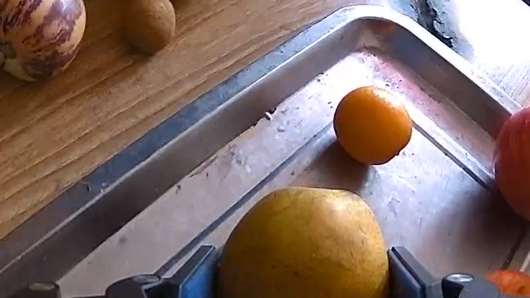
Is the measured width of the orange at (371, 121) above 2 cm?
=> yes
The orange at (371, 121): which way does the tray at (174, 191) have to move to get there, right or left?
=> right
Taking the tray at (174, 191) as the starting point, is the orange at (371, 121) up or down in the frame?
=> up
